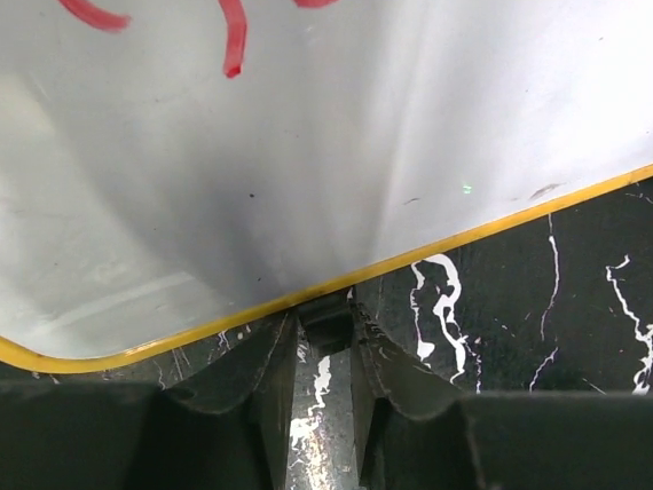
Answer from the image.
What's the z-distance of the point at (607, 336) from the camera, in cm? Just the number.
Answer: 18.5
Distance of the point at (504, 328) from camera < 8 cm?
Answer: no
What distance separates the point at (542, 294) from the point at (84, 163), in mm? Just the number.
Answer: 160
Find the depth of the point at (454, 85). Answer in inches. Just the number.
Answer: 4.1
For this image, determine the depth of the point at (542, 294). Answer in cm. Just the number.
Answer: 17.1
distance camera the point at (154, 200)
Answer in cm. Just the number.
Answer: 10.4
